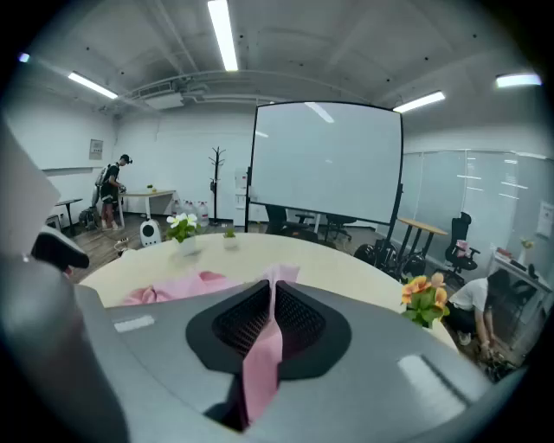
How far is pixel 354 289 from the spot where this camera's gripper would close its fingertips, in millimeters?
354

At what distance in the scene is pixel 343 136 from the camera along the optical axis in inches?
31.34

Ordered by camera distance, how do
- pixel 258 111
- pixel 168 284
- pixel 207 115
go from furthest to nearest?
pixel 207 115
pixel 258 111
pixel 168 284

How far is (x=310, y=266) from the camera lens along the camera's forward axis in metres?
0.434

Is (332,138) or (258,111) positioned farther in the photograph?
(258,111)

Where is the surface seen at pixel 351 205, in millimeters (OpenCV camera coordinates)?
(569, -91, 892)

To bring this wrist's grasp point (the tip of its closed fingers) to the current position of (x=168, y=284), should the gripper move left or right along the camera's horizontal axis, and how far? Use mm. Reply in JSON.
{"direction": "left", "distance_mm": 251}

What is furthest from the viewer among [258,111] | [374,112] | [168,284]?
[258,111]

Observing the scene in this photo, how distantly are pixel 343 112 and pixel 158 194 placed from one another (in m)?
3.241

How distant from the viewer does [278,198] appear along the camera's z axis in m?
1.073

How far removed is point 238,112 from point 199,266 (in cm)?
344.3

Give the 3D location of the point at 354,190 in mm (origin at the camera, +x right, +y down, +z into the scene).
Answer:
(583, -197, 860)

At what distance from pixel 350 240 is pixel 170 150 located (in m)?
4.719

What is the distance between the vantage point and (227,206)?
2894mm

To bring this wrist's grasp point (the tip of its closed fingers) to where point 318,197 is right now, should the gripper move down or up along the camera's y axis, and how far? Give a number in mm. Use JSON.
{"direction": "up", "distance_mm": 206}

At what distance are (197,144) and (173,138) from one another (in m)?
0.746

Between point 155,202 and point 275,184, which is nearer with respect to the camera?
point 275,184

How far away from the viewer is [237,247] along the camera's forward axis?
520 mm

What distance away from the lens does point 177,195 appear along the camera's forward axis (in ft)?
8.858

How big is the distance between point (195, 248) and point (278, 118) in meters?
1.091

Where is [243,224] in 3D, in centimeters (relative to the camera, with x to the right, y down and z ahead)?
(-69.1, 15.2, 288.8)

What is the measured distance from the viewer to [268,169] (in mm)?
1042

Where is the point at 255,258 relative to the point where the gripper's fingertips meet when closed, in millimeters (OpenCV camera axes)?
(-60, 92, 347)

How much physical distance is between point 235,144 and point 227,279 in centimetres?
306.5

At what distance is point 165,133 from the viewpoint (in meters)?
2.371

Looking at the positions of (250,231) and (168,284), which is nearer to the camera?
(168,284)

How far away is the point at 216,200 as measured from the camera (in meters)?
2.832
